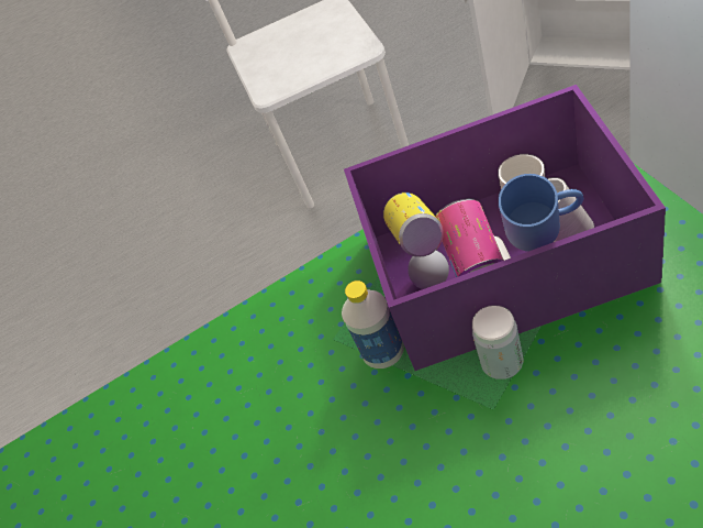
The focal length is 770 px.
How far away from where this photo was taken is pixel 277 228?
2.655 m

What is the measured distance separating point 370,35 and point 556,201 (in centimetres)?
153.1

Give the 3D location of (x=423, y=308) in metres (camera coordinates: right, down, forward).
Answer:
(0.100, 0.062, 1.070)

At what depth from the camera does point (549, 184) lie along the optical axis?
1.043 m

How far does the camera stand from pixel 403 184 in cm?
129.2

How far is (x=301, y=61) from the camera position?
2424mm

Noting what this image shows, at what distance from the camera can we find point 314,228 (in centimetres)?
260.6

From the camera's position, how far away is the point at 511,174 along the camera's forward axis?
1299 mm

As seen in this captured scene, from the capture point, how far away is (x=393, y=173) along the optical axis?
4.165ft

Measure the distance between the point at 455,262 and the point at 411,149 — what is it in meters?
0.229

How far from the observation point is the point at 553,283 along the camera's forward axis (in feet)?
3.588

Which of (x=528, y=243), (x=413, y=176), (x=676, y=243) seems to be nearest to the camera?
(x=528, y=243)

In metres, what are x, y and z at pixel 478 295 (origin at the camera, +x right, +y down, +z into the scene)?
(0.178, 0.044, 1.076)

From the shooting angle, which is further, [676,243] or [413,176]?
[413,176]

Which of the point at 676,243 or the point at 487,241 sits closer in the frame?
the point at 487,241

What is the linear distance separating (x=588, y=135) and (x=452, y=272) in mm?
312

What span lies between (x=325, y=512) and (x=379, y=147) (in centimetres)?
186.1

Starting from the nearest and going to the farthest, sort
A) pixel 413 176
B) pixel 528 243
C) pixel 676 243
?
pixel 528 243 → pixel 676 243 → pixel 413 176

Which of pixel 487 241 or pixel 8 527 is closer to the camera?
pixel 487 241

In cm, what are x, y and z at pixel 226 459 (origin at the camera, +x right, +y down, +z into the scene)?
(-18.8, 29.5, 117.6)

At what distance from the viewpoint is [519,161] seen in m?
1.281

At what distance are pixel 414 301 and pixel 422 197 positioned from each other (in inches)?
12.50

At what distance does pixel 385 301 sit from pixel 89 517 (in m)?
0.551
